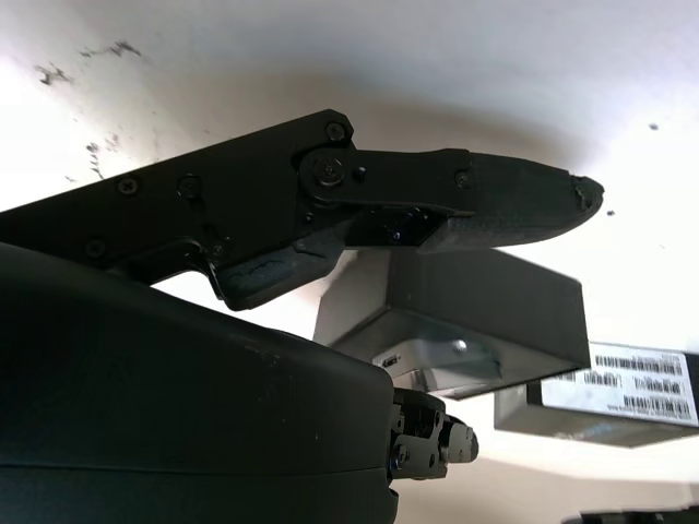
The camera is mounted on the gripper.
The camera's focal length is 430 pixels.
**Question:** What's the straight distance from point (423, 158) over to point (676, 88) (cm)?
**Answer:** About 6.8 cm apart.

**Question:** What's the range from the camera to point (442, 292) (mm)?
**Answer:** 148 mm or so.

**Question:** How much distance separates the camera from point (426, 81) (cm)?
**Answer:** About 10.9 cm from the camera.

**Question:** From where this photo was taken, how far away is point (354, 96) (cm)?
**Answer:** Close to 11.6 cm.

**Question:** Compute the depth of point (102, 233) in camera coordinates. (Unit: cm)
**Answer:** Point (102, 233) sits about 7.0 cm away.

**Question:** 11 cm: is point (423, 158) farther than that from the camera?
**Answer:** No.

